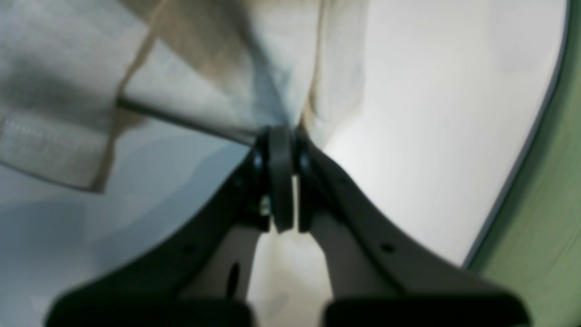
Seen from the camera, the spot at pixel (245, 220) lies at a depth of 8.1 centimeters.
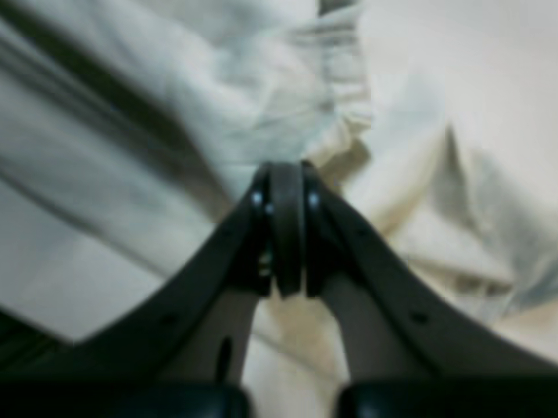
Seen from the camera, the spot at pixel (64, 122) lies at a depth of 16.2 centimeters.
